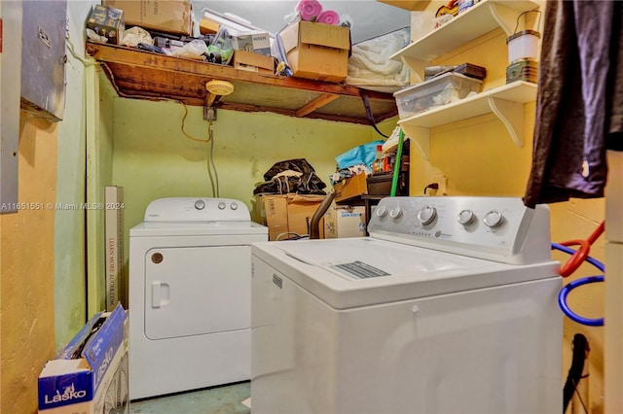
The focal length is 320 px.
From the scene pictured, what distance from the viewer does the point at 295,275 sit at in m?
0.83

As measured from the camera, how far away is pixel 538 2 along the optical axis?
120 centimetres

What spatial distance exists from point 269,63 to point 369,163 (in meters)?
0.94

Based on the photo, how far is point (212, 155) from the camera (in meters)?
2.75

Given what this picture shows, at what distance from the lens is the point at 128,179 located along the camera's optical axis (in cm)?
252

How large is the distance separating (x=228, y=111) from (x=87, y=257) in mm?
1622

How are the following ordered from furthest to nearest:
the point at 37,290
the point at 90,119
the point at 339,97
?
the point at 339,97
the point at 90,119
the point at 37,290

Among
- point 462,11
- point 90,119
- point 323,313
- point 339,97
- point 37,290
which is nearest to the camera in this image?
point 323,313

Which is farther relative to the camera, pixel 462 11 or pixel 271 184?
pixel 271 184

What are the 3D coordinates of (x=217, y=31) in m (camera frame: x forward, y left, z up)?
(2.16, 0.63, 1.18)

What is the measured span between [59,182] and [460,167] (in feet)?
5.87

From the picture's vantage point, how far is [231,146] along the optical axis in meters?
2.81

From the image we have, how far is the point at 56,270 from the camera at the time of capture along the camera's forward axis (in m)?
1.27

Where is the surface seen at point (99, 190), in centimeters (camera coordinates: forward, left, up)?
(193, 127, 10)

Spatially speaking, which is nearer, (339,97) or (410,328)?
(410,328)

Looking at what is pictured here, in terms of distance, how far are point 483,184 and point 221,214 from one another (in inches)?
67.7

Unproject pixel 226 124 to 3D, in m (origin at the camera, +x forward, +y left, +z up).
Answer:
(2.80, 0.75, 0.72)

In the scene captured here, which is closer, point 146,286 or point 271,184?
point 146,286

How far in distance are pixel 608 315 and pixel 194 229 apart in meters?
1.76

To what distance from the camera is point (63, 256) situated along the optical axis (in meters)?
1.35

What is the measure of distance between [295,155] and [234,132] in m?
0.59

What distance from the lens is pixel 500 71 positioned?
1369 millimetres

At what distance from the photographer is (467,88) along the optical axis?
1408mm
